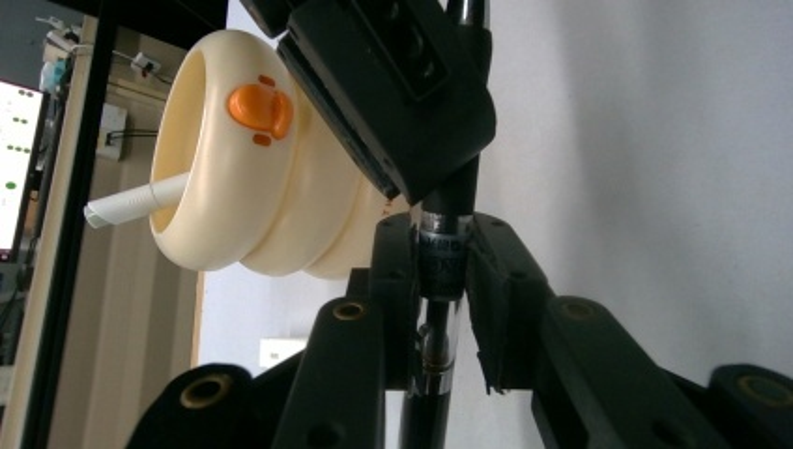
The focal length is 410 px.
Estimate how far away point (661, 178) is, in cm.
12.3
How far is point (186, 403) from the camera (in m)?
0.06
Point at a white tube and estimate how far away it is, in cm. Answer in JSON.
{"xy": [129, 204], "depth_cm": 17.5}
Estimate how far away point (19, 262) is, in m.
1.21
